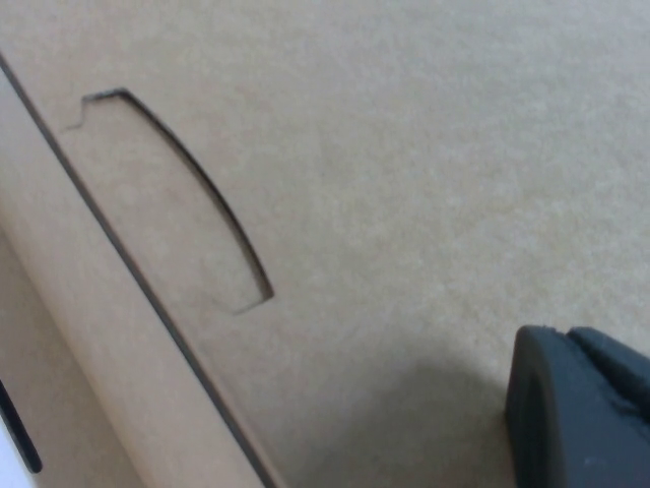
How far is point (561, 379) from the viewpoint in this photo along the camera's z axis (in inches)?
3.44
